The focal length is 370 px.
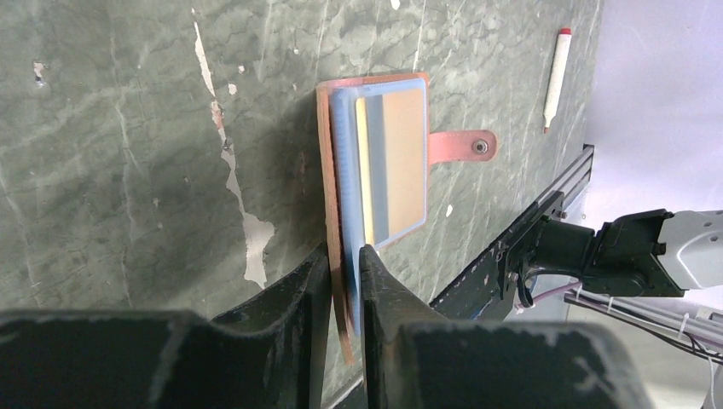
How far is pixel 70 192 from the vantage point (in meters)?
0.11

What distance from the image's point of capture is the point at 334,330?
0.736ft

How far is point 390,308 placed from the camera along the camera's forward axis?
83mm

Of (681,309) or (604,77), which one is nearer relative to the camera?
(604,77)

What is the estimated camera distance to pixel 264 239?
173mm

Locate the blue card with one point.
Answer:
(345, 162)

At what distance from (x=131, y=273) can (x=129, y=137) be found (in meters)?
0.05

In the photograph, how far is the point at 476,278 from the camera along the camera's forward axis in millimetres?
372

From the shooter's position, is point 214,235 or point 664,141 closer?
point 214,235

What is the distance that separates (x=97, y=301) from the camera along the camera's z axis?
0.13 m

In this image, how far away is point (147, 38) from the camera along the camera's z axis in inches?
4.75

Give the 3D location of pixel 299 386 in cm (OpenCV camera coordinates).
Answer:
(-1.3, 3.7, 7.6)

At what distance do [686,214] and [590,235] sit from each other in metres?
0.09

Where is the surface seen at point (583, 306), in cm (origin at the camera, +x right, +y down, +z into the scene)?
(46.2, 20.6, 75.5)

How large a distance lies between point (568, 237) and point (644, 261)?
81 mm

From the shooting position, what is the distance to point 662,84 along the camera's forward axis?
1.805ft

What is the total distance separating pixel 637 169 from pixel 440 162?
1.799 feet

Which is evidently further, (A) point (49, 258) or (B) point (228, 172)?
(B) point (228, 172)
